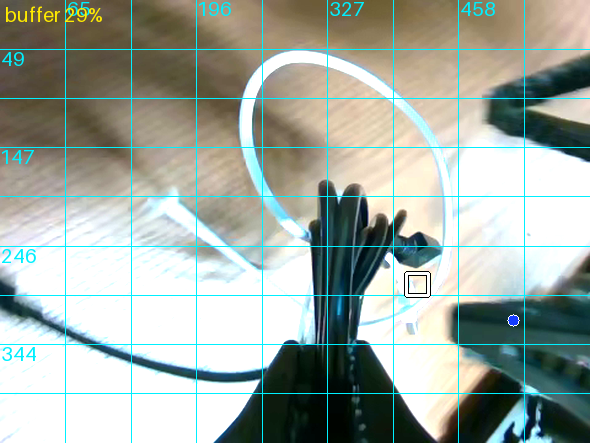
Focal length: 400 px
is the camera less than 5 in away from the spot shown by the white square No.
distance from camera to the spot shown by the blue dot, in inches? 3.3
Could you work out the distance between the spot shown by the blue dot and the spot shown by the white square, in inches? 8.0
